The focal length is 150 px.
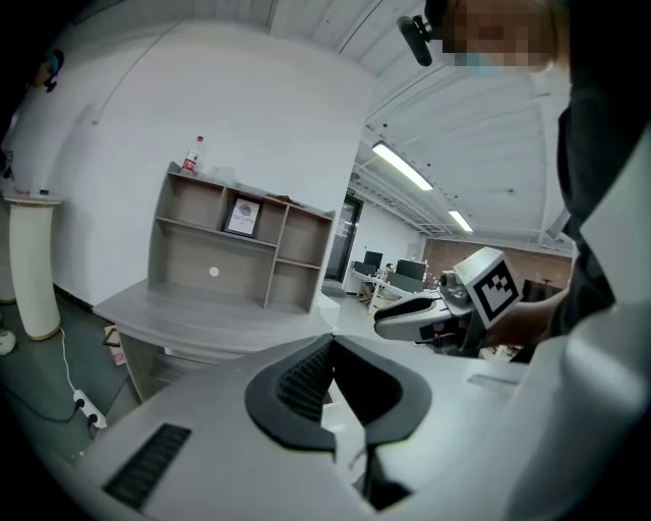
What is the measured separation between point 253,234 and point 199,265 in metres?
0.350

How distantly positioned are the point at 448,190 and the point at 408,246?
2.488m

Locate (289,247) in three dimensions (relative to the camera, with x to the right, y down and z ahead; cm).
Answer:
(-22.4, -7.1, 88.1)

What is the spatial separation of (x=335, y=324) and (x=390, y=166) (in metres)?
2.793

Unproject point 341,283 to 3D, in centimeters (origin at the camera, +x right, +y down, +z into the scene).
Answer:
(36.8, 63.7, 410.6)

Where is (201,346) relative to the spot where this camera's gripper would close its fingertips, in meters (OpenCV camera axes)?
(-0.408, 0.223, 0.259)

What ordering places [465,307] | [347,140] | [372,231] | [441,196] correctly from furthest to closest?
[372,231] → [441,196] → [347,140] → [465,307]

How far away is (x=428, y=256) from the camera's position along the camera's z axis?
15.870 ft

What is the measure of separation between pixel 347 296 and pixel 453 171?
11.699ft

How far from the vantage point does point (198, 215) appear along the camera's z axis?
0.652 metres

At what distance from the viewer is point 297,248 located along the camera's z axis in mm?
901

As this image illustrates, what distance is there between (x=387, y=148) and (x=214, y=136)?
1785 mm

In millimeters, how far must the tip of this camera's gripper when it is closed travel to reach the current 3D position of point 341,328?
2350

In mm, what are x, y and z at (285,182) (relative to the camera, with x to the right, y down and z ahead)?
(-245, -448, 817)

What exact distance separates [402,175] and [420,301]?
10.601ft

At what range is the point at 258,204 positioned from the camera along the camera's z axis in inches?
30.35

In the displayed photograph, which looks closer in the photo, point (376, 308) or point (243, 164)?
point (243, 164)

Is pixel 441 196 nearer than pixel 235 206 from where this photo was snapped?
No

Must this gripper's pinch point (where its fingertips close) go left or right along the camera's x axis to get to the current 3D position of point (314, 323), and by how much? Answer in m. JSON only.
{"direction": "left", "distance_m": 0.075}

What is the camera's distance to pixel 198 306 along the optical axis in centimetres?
55.0

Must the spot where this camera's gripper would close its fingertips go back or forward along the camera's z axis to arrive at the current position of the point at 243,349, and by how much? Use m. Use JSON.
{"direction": "forward", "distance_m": 0.320}

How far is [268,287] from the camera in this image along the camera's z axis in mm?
750

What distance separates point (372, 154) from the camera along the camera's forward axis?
89.89 inches

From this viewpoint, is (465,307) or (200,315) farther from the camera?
(200,315)

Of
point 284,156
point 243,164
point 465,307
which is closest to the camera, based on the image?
point 465,307

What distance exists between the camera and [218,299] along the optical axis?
0.676m

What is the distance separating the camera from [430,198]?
3064 mm
